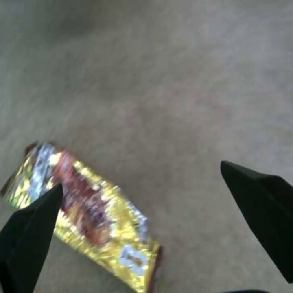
Question: What's the distance to the wrapper near (84,207) from the camera position? Tell me briefly.
Answer: 25.2 cm, roughly.

Question: Estimate the distance between the camera and the spot at (19,171). Tell me briefly.
Answer: Approximately 25.1 cm.

Question: How far is the spot at (262,26) from me, looking through this camera? Tell me briefly.
Answer: Approximately 57.6 cm.

Question: distance from camera to the spot at (127,148)? Answer in a sentence.
Answer: I'd estimate 31.4 cm.

